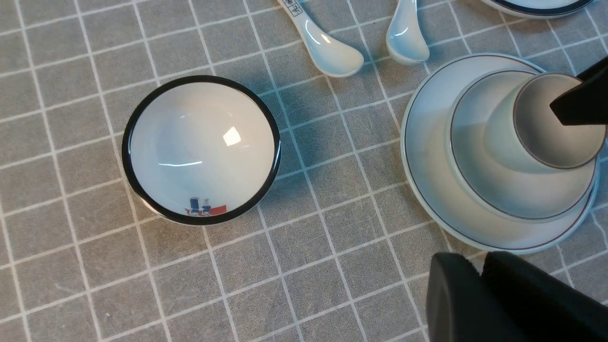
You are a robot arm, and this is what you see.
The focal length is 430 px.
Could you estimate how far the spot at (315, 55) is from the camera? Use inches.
15.3 inches
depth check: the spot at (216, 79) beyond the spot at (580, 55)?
no
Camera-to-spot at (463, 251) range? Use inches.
14.7 inches
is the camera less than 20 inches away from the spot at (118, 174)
yes
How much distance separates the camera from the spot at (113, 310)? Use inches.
13.2 inches
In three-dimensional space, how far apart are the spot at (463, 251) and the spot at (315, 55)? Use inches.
8.5 inches
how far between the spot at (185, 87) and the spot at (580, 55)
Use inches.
15.1 inches
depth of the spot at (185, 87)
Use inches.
12.9 inches
